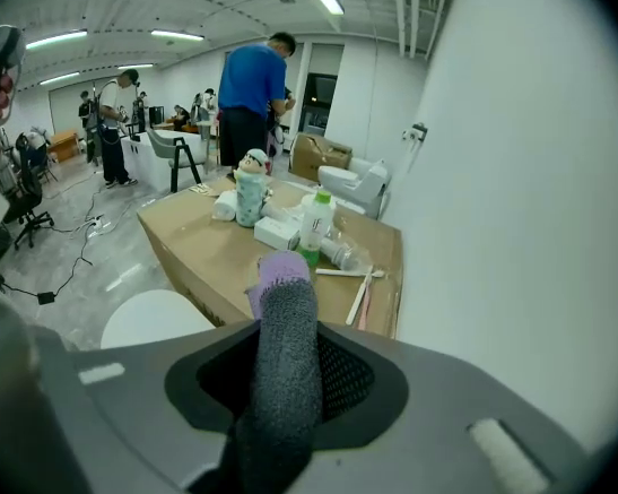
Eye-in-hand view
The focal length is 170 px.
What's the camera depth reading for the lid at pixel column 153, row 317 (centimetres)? Roughly 41cm
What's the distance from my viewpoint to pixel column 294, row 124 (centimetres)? Roughly 328cm
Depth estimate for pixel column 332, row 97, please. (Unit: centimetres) Roughly 278cm
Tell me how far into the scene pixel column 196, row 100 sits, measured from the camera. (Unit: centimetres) Roughly 295cm
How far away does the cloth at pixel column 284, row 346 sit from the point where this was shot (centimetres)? Roughly 8cm
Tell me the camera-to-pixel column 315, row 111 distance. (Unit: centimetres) Roughly 308cm
